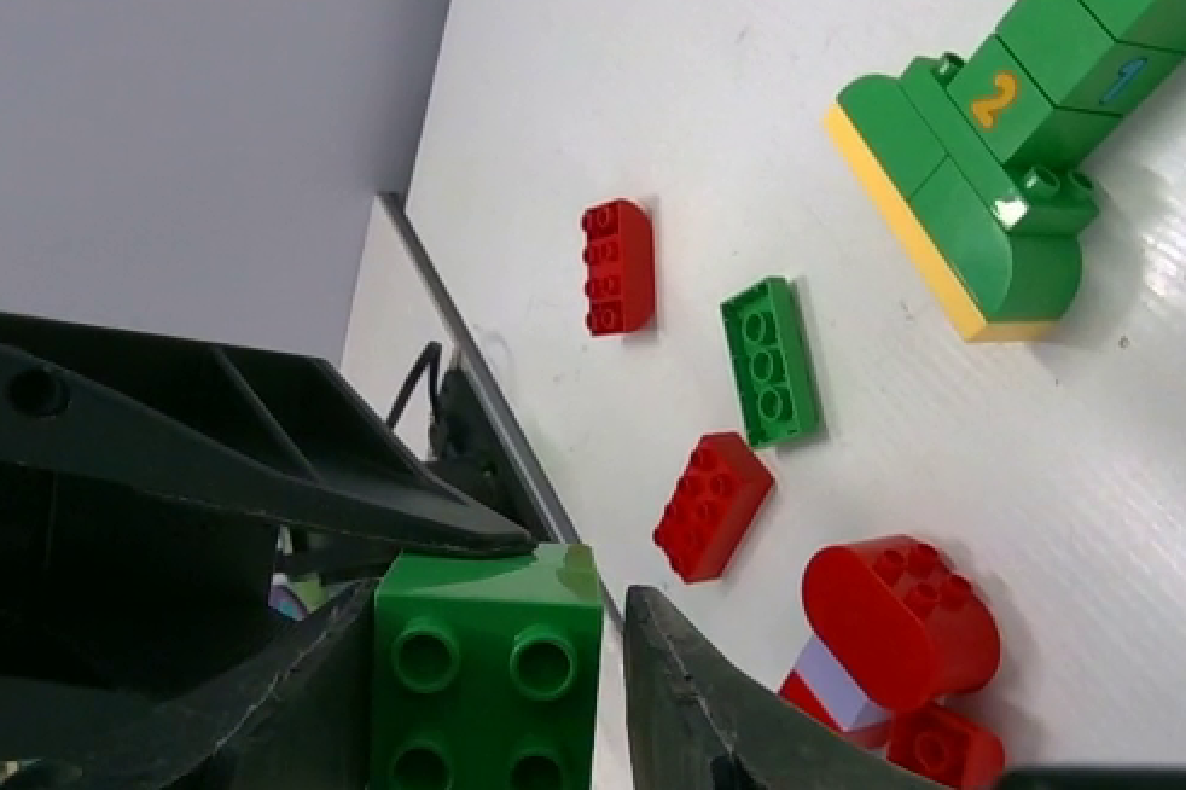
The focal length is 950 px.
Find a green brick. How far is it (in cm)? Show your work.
Location: (484, 643)
Edges: (375, 674), (597, 682)
Apparent size = √((597 - 375)² + (682 - 674)²) = 222 px
Actual size ≈ 3.1 cm
Depth = focal length × actual size / apparent size = 950 × 3.1 / 222 = 13.3 cm
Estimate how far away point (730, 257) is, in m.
0.406
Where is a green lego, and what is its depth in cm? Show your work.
Location: (1080, 64)
Edges: (1011, 10), (1144, 97)
Apparent size = √((1144 - 1011)² + (97 - 10)²) = 159 px
Actual size ≈ 4.2 cm
Depth = focal length × actual size / apparent size = 950 × 4.2 / 159 = 25.1 cm
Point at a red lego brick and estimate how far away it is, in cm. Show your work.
Location: (725, 484)
Edges: (677, 488), (746, 528)
Apparent size = √((746 - 677)² + (528 - 488)²) = 80 px
Actual size ≈ 3.5 cm
Depth = focal length × actual size / apparent size = 950 × 3.5 / 80 = 41.6 cm
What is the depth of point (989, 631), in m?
0.309
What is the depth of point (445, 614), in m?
0.131
